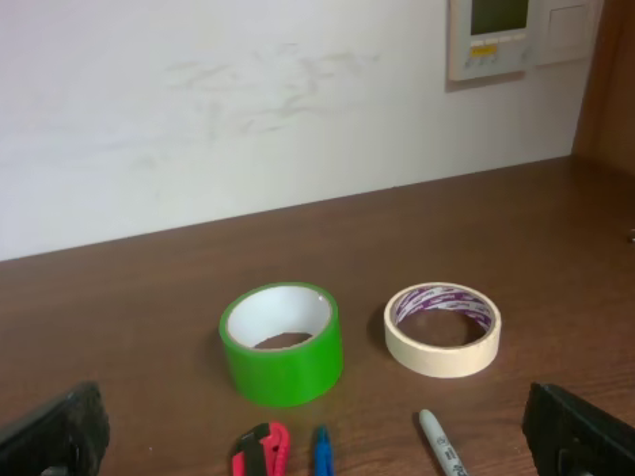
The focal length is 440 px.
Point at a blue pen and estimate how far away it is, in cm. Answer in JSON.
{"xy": [324, 468], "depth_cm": 26.3}
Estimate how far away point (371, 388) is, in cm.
32.6
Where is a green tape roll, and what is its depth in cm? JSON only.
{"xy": [282, 377], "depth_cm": 30.6}
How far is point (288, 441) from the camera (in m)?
0.29
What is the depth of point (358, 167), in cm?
63.8
